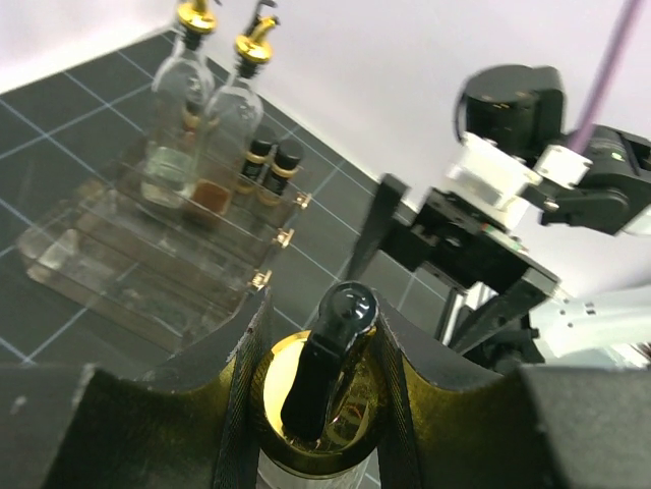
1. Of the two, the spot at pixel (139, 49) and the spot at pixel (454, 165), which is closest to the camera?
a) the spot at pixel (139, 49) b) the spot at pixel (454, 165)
b
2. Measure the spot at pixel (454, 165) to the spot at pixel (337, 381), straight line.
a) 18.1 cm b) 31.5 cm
a
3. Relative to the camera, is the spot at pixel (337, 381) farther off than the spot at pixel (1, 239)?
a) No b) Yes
a
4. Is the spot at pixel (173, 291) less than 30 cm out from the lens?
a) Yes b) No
b
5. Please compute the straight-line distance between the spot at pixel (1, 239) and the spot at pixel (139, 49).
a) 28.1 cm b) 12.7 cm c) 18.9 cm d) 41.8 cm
d
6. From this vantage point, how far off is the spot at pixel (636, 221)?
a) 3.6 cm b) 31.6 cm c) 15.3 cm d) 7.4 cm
b
